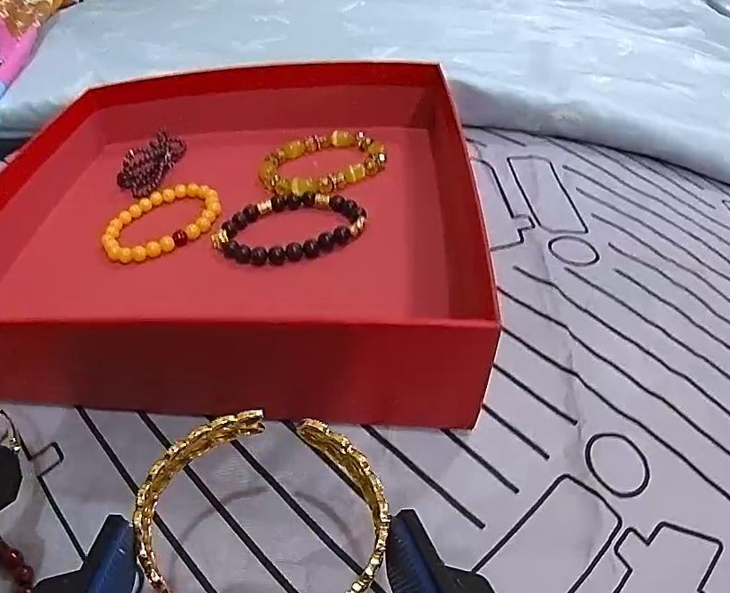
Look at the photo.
Of the spot at x=78, y=6 and the spot at x=295, y=488, the one sitting further away is the spot at x=78, y=6.
From the viewpoint, the spot at x=682, y=284 is farther than the spot at x=9, y=518 by approximately 9.3 cm.
A straight line from the spot at x=311, y=161 to the spot at x=9, y=518 would be 25.1 cm long.
